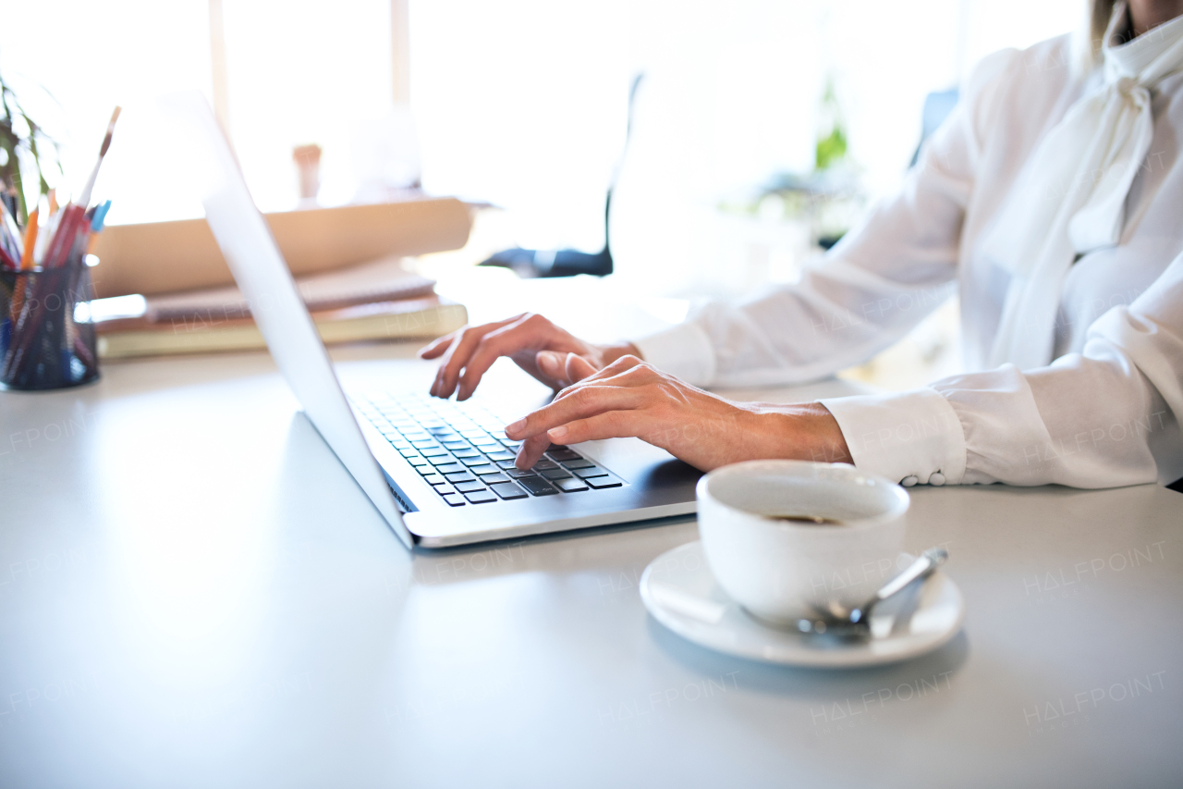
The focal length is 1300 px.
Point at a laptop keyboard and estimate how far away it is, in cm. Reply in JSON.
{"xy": [473, 451], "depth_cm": 86.4}
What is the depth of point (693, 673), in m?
0.612
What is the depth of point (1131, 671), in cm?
61.9
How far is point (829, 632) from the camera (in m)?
0.608
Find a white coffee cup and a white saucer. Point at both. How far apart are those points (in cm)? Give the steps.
White coffee cup: at (799, 548), depth ~ 58.2 cm
White saucer: at (755, 640), depth ~ 60.0 cm
Offset across the image ~ 4.8 cm
Depth offset = 60.0 - 58.2 = 1.8 cm
Total distance = sqrt(offset across the image**2 + depth offset**2) = sqrt(4.8**2 + 1.8**2) = 5.1 cm
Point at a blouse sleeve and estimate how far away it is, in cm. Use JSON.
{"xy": [849, 274], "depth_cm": 126.7}
